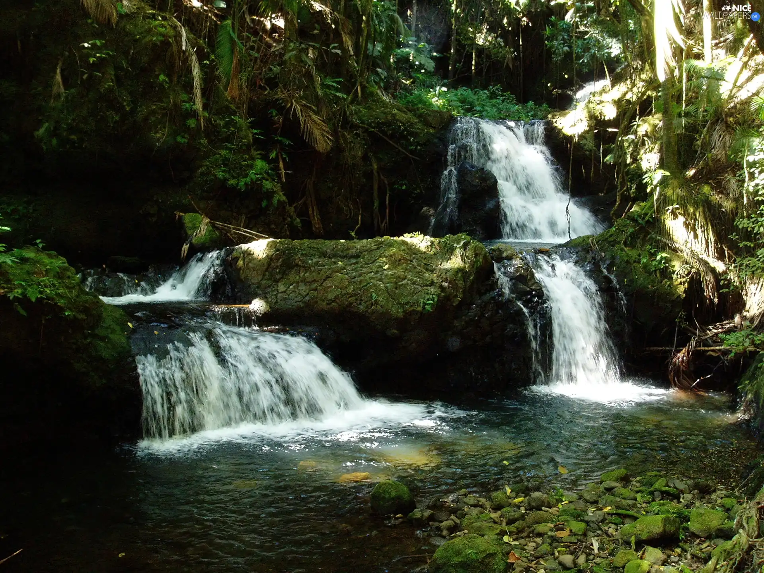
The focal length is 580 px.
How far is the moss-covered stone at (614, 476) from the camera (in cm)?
496.1
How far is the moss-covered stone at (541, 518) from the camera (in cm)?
418.8
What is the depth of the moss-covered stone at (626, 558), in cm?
355.9
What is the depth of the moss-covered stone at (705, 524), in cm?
385.7
